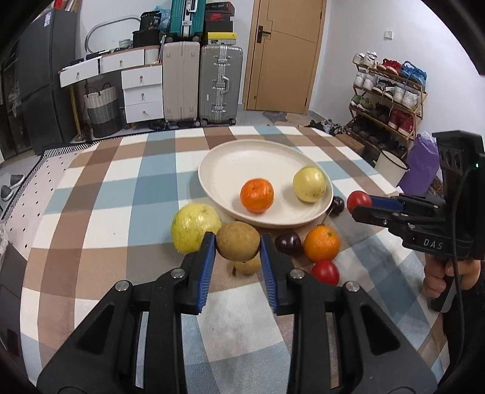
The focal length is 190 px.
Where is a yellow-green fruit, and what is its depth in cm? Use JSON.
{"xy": [194, 219], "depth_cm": 16.0}
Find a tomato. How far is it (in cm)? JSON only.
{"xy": [326, 271], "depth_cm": 14.8}
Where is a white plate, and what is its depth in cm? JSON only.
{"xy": [233, 163], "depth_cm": 31.2}
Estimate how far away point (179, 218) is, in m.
0.162
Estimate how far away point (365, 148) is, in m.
1.311
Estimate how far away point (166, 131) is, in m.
0.401
